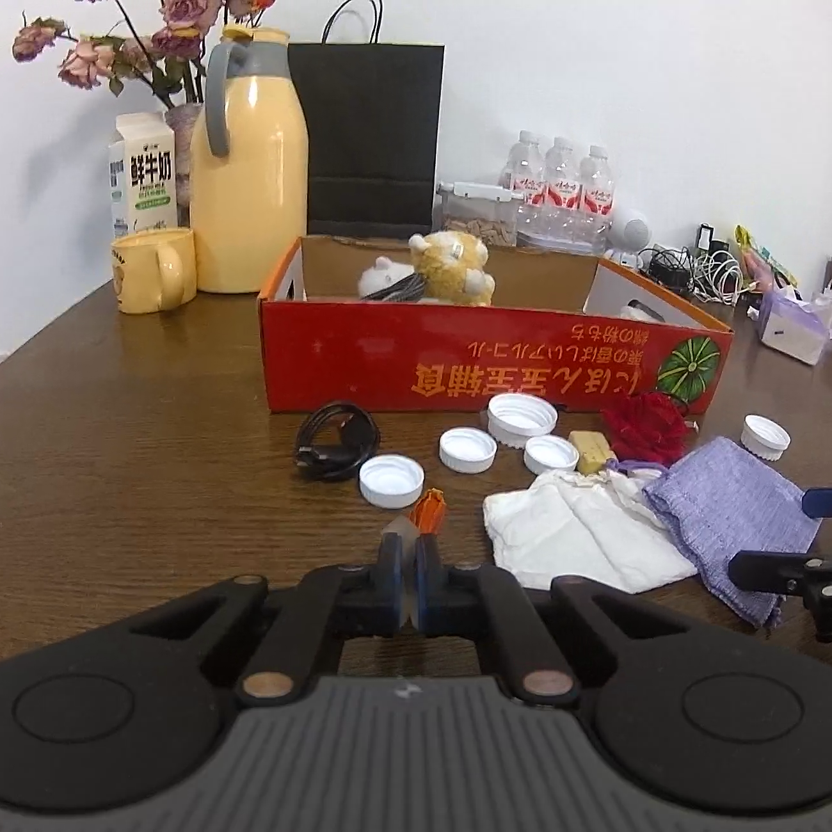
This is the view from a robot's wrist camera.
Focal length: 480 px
A laser rangefinder at the camera fires one pulse that strikes both the yellow mug and the white cap at pixel 389,480. Does the reflection off the yellow mug come back earlier?
no

Suppose the lens faces north horizontally: is the yellow mug more to the west or east of the image centre?
west

Sliding the yellow mug away from the white cap at pixel 389,480? Push it right or left, as the camera sees it?
left

Is the part of the red cardboard box at pixel 553,336 lost if only the right half of the frame is kept?
no

Held at the same distance in front of a wrist camera, which would block more of the view, the yellow mug or the white cap at pixel 389,480?
the yellow mug

